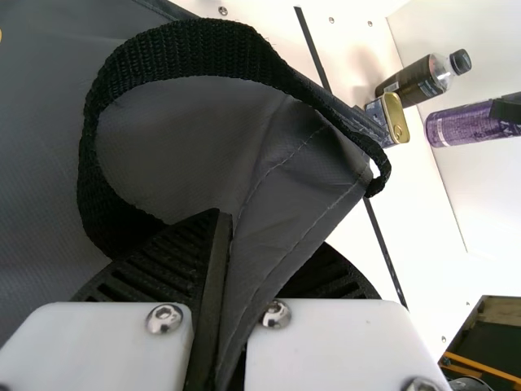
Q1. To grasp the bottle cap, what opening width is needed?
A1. roughly 3.4 cm

